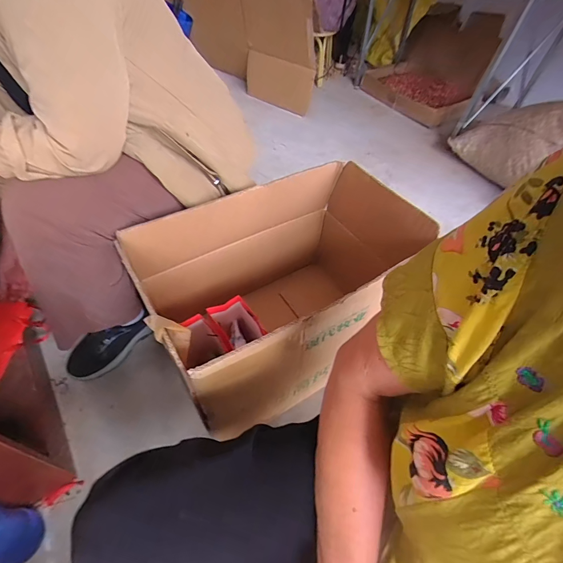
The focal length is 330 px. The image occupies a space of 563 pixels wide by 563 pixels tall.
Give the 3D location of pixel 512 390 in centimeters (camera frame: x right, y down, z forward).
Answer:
(13.6, 6.4, 19.4)

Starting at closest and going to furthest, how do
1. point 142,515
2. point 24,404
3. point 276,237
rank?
point 142,515 < point 24,404 < point 276,237

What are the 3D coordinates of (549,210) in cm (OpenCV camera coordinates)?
(12.8, -3.4, 15.8)

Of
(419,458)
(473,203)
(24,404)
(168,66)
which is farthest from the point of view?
(473,203)

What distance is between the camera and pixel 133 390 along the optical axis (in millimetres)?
833

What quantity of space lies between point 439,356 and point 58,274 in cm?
66.0

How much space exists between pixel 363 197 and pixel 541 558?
73.0 cm

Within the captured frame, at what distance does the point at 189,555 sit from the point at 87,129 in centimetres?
58.8

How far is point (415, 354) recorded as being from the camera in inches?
10.08

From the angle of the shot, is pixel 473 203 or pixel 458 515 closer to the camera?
pixel 458 515

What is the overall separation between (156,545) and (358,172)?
29.76 inches

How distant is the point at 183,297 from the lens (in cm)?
88.9

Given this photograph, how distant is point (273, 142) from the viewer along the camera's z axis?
1.50 metres

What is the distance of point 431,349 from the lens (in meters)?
0.24

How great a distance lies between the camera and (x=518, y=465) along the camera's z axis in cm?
19.0

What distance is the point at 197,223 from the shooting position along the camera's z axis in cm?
72.4

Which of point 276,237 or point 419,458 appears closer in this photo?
point 419,458

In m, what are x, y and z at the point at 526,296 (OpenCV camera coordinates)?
(0.129, 0.008, 0.174)

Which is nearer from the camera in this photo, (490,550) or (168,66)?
(490,550)

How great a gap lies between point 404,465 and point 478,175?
1.51m

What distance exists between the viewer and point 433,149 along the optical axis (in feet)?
5.27

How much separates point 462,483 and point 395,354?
96 mm

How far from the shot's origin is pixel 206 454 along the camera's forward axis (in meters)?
0.36
